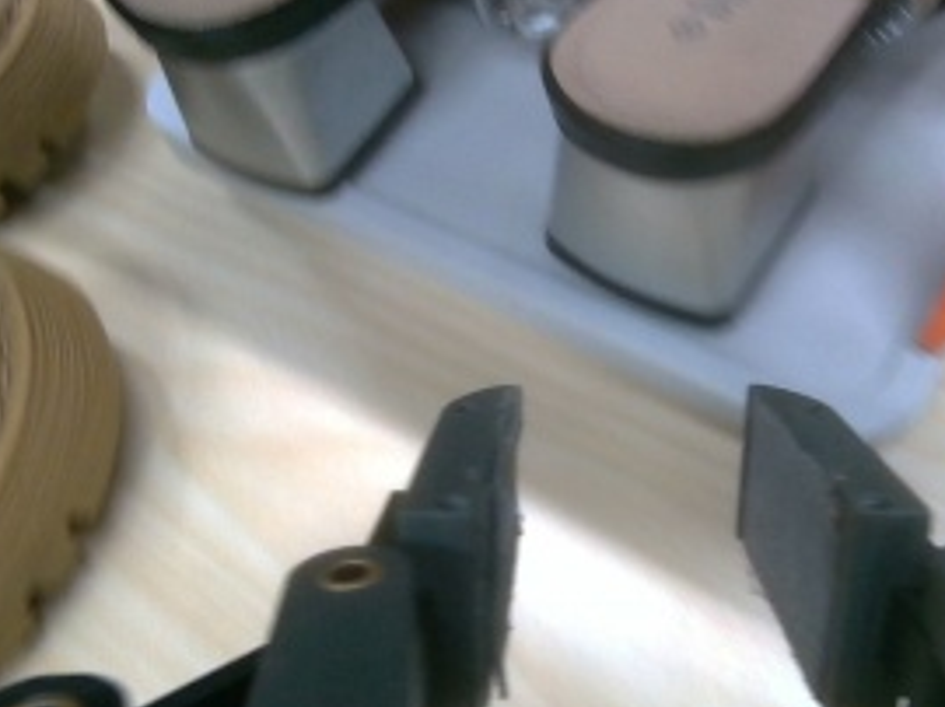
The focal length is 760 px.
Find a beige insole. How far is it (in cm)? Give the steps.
Pixel: (684, 57)
Edge pixels: (551, 59), (827, 59)
Span in the image = 827 − 551 = 276 px
Physical span ≈ 4.9 cm
Distance = focal length × physical span / span in the image = 760 × 4.9 / 276 = 13.5 cm
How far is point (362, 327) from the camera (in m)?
0.199
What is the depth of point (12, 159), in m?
0.216
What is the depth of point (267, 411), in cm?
19.2
